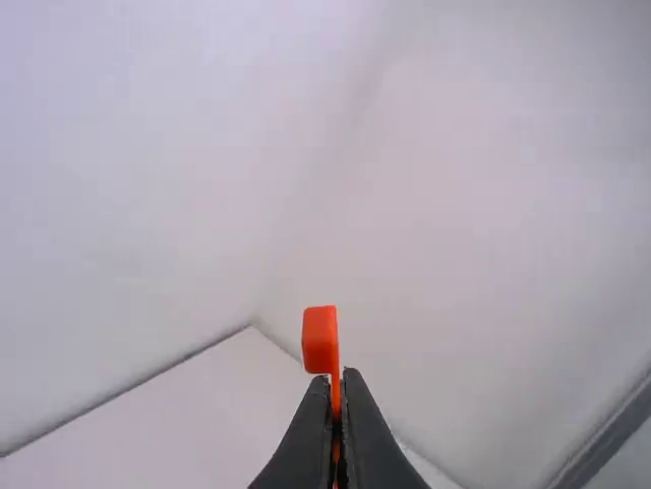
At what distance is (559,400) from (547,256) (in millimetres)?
310

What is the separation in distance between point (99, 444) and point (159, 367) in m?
0.191

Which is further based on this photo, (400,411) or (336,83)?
(400,411)

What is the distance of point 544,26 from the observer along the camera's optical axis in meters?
0.779

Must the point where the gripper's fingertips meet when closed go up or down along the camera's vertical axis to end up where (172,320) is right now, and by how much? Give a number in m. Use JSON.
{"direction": "down", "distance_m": 0.092}

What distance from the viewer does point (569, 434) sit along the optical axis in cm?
83.6

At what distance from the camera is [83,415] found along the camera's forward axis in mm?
597

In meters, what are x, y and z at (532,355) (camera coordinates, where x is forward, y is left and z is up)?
(0.848, -0.426, -0.229)

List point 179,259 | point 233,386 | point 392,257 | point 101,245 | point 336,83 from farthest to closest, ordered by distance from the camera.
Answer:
point 392,257
point 233,386
point 336,83
point 179,259
point 101,245

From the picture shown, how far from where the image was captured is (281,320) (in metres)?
1.037

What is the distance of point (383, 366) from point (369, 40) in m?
0.712

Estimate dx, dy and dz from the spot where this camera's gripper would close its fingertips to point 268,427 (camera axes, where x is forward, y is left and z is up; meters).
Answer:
(0.669, 0.129, -0.311)

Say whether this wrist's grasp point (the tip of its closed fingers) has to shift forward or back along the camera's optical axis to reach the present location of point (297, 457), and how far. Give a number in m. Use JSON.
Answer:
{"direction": "back", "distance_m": 0.036}

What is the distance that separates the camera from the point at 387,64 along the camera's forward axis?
865 millimetres

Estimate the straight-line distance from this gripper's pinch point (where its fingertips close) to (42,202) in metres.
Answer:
0.394

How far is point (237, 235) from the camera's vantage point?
0.734 meters

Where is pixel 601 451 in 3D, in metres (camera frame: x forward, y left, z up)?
(0.784, -0.533, -0.405)

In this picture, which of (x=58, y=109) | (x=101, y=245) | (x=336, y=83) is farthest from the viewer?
(x=336, y=83)

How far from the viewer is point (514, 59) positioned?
0.804 metres

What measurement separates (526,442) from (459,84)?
79.3 centimetres

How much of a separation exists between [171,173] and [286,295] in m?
0.574

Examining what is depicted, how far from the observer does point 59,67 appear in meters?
0.324

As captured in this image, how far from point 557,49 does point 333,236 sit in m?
0.606

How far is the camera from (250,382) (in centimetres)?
85.6

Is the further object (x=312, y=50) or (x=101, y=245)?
(x=312, y=50)

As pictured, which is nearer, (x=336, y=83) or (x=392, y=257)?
(x=336, y=83)

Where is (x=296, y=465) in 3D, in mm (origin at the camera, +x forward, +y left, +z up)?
(57, 5, -31)
